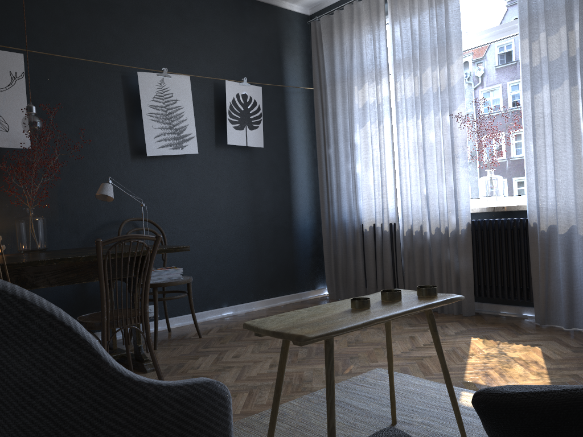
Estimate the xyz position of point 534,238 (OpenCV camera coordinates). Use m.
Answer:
(1.69, 0.08, 3.50)

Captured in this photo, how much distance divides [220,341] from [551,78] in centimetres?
286

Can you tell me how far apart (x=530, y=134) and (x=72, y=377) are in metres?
3.45

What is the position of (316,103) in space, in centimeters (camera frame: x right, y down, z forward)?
(25, -123, 503)

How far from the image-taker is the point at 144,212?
4.05 m

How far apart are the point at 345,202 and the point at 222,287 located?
142 cm

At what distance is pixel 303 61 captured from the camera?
5.23 m

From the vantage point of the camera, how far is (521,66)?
350cm

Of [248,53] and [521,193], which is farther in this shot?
[248,53]

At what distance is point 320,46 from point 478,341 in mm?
3206

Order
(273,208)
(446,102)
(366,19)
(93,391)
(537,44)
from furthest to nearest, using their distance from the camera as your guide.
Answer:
(273,208) > (366,19) > (446,102) > (537,44) > (93,391)

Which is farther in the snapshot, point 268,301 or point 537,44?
point 268,301

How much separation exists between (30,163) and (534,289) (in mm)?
3624

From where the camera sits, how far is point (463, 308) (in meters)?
3.90

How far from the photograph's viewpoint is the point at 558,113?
330cm

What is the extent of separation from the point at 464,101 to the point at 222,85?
2099 millimetres

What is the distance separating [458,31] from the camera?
12.7 feet

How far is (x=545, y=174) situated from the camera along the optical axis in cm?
339

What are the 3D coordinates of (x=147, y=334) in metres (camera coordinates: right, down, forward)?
(-0.73, 0.55, 2.58)

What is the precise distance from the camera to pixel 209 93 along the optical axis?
14.7 feet

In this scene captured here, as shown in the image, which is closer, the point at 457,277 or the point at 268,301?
the point at 457,277

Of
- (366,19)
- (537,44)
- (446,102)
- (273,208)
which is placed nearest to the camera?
(537,44)

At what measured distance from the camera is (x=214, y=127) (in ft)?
14.8
